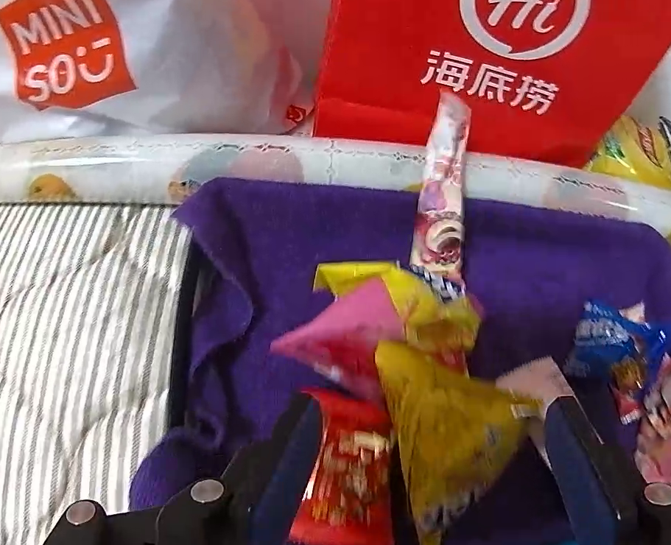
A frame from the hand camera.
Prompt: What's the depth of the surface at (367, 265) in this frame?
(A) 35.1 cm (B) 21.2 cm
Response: B

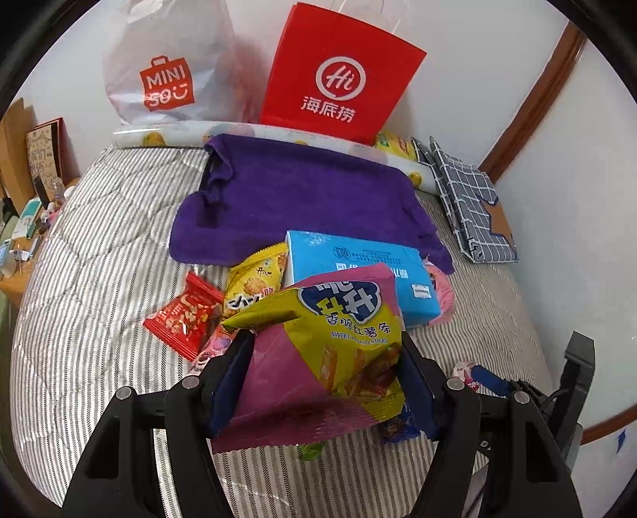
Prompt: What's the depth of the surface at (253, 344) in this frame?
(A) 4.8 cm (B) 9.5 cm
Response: B

